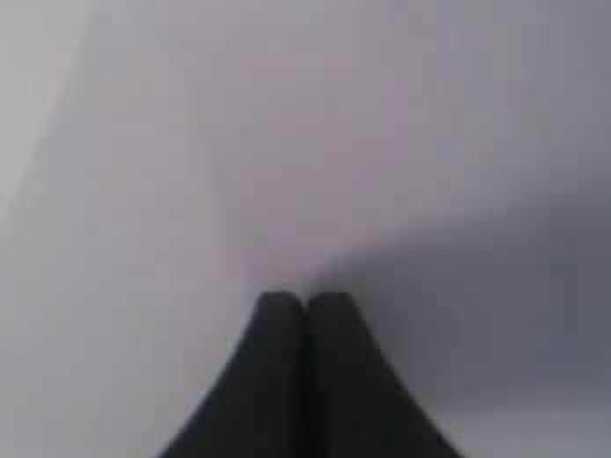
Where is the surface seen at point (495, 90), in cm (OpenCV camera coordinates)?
(2.6, -1.9, 11.5)

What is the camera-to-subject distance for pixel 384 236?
120 mm

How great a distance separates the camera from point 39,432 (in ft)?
0.420

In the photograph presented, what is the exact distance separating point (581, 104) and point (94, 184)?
67mm

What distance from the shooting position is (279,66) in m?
0.115

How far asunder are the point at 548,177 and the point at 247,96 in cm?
4.2

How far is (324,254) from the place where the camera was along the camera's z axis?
121 mm

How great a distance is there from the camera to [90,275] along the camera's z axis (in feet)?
0.402

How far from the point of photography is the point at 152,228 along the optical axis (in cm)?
12.1

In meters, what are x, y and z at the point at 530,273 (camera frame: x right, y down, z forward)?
(0.031, 0.006, 0.121)

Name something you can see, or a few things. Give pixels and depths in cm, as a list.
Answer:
- white paper sheet (472, 96): 11.6 cm

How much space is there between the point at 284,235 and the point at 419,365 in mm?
26

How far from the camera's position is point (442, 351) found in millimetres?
124

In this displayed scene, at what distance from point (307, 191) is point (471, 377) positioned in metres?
0.035

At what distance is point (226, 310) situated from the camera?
0.404 ft
